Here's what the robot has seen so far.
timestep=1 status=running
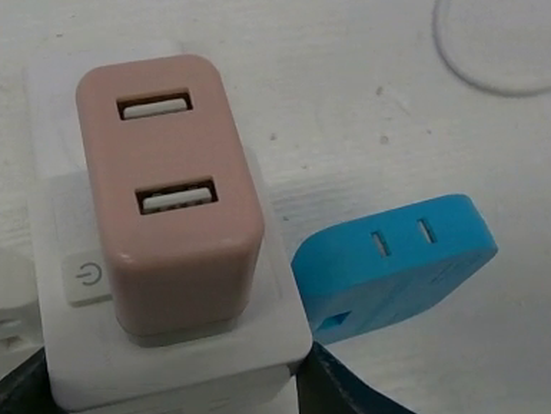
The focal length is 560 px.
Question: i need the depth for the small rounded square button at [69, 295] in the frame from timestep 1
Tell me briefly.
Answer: It's 11.7 centimetres away.

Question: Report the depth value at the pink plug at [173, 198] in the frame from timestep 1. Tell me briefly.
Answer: Looks like 8.9 centimetres.

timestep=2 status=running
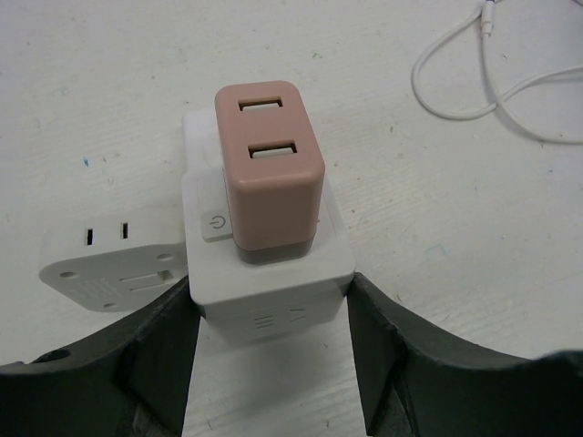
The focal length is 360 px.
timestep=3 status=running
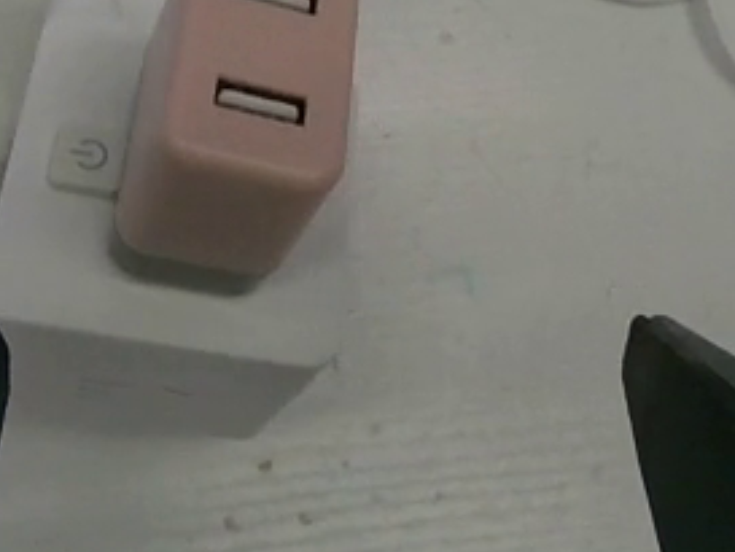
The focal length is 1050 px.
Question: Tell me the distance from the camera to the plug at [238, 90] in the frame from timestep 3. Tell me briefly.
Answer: Roughly 14.3 centimetres.

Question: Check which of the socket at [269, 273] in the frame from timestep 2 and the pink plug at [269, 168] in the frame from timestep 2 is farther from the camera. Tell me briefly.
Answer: Farther: the socket

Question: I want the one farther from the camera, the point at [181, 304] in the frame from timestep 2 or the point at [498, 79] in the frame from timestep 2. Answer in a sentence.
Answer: That would be the point at [498, 79] in the frame from timestep 2.

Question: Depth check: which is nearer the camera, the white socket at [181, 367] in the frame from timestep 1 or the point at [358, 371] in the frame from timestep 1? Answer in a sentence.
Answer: It's the white socket at [181, 367] in the frame from timestep 1.

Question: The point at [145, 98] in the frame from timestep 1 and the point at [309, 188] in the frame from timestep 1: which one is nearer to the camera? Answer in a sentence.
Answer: The closer one is the point at [145, 98] in the frame from timestep 1.

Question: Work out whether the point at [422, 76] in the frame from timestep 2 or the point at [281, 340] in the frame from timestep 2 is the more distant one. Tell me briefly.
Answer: the point at [422, 76] in the frame from timestep 2

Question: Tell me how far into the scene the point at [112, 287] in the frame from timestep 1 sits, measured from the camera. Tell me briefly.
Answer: Close to 9.5 centimetres.

